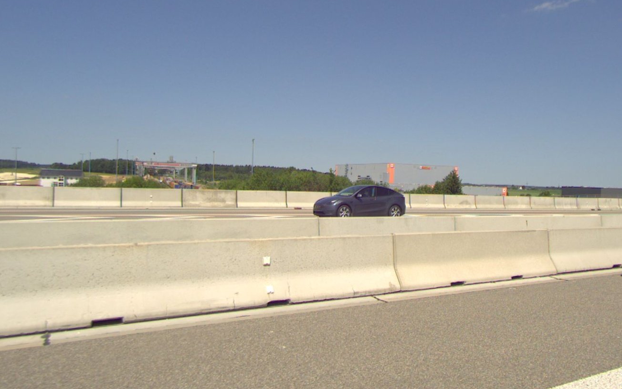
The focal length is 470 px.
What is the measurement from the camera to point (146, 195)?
2908cm

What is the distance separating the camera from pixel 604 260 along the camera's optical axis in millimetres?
9548

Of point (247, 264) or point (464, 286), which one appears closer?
point (247, 264)

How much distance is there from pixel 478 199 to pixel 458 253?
115ft

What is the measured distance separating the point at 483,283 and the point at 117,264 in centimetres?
545

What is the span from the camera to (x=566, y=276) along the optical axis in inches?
316

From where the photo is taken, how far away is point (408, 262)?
23.8 ft

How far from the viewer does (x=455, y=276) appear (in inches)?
298

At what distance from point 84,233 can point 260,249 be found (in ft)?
10.0

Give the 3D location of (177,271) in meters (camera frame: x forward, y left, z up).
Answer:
(5.60, 1.57, -0.87)

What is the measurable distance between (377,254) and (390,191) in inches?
620

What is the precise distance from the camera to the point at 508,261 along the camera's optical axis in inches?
326

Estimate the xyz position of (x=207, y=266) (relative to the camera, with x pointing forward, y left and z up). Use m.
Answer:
(5.76, 1.26, -0.84)

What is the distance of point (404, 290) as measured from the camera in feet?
22.7

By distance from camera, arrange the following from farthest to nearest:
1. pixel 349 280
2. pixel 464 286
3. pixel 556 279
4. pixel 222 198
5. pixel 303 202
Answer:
pixel 303 202, pixel 222 198, pixel 556 279, pixel 464 286, pixel 349 280

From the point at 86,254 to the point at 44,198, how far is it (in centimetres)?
2501

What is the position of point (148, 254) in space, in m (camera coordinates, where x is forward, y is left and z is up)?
(5.45, 1.86, -0.66)

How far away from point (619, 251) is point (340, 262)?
711cm

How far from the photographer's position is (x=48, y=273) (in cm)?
498

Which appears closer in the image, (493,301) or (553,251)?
(493,301)

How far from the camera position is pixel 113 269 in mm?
5262

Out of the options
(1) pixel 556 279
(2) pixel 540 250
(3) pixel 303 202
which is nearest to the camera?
(1) pixel 556 279

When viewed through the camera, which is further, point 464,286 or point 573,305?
point 464,286
